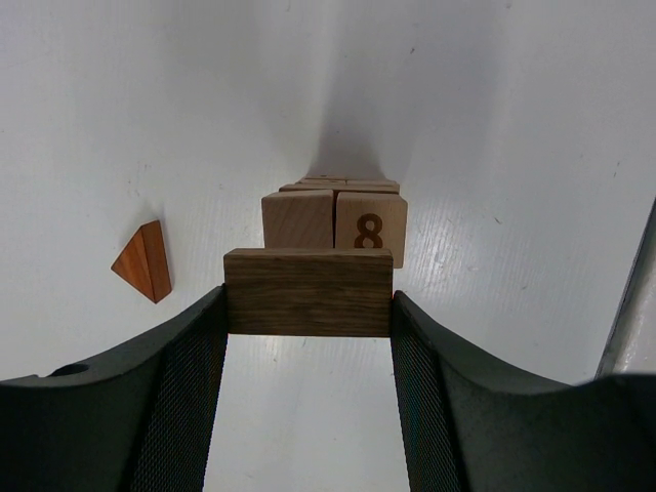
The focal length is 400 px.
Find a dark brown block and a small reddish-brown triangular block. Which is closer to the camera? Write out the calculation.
Dark brown block: at (305, 292), depth ≈ 14.1 cm
Small reddish-brown triangular block: at (141, 265), depth ≈ 28.9 cm
Comparison: 14.1 < 28.9
Closer: dark brown block
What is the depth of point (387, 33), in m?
0.274
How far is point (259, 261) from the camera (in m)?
0.140
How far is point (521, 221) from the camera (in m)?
0.299
